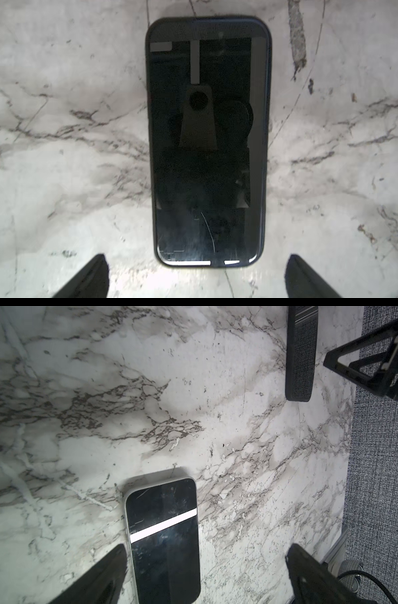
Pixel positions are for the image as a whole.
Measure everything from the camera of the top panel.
The approach-axis offset between the TCP and the black phone case at (208, 142) is 7 cm.
Centering the claw on the black phone case at (208, 142) means moving it 1 cm to the right and 2 cm up.
